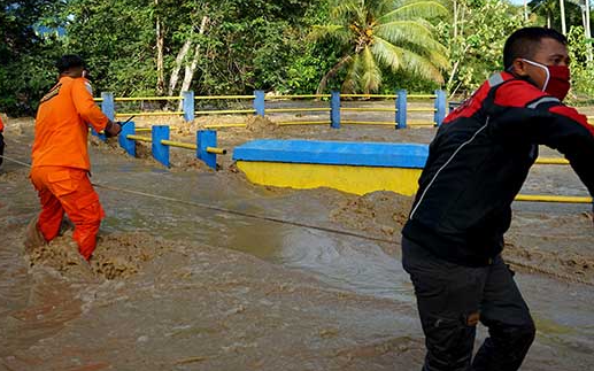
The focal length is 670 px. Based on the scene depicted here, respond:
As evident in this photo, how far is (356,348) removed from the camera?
152 inches

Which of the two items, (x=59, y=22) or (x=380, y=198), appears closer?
(x=380, y=198)

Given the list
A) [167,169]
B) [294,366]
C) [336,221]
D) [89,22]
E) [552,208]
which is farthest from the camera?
[89,22]

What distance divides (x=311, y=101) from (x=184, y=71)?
15.0 m

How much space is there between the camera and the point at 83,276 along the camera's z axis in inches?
196

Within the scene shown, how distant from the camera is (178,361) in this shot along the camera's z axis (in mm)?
3671

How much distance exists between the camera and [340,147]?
8.13m

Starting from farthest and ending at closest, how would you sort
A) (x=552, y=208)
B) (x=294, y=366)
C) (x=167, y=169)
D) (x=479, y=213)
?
(x=167, y=169), (x=552, y=208), (x=294, y=366), (x=479, y=213)

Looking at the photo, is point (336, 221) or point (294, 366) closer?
point (294, 366)

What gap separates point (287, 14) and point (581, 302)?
17384 mm

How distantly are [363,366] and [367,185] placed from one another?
429 cm

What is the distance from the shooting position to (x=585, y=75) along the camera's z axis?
857 inches

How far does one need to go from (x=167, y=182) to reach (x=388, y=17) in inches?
997

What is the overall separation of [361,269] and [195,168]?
5.34m

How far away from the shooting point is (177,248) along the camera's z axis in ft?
18.6

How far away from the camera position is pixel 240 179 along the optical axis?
349 inches

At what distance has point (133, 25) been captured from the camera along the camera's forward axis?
2101cm

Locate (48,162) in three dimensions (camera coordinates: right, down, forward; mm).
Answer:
(-1854, -171, 4913)

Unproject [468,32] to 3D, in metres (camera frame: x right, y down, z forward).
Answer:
(6.40, -5.75, 25.73)

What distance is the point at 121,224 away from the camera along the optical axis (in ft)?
22.5

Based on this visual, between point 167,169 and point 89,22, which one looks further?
point 89,22

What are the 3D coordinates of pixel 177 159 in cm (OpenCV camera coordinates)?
(-215, -48, 1200)

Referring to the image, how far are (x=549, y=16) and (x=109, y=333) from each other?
157 ft
